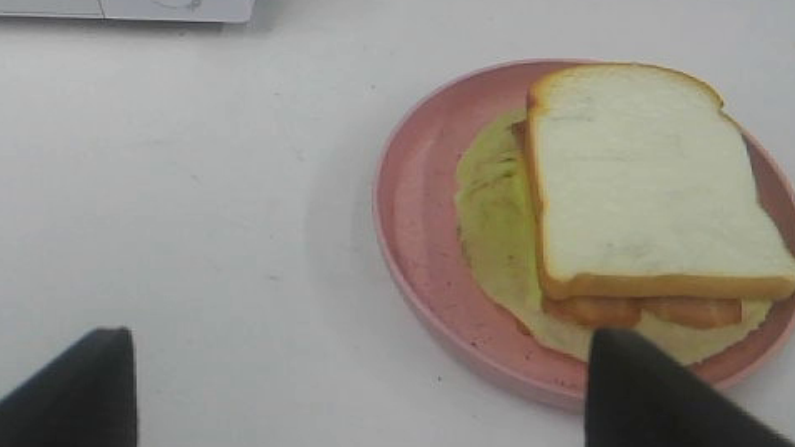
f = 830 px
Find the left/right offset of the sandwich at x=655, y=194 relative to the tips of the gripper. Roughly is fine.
From here, 140mm to the right.

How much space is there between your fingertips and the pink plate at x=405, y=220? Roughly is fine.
It's 320mm.

